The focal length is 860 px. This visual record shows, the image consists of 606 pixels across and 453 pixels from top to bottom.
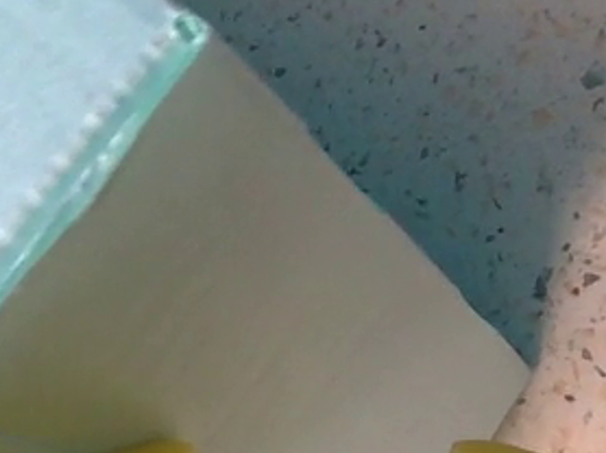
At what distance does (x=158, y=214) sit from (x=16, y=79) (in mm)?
21

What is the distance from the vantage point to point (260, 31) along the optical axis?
0.202 m

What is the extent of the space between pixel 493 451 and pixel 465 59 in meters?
0.092

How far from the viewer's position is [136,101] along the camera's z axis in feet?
0.240

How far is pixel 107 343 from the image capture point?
82mm

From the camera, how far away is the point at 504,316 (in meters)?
0.155

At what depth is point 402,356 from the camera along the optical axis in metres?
0.119

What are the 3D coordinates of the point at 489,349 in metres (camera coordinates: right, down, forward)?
(0.029, 0.019, 0.137)

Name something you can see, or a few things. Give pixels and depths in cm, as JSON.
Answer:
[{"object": "box", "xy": [238, 351], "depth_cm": 9.5}]

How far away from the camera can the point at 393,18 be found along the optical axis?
0.173 meters

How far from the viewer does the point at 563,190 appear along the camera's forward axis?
0.146 metres

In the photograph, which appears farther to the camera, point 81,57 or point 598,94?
point 598,94

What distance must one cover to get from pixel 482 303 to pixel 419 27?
0.183ft

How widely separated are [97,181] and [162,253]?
0.44 inches

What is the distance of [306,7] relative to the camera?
0.190 metres

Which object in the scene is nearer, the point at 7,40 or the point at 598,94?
the point at 7,40

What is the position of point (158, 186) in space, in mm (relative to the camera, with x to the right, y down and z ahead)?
(-13, -4, 77)

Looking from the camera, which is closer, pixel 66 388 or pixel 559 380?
pixel 66 388
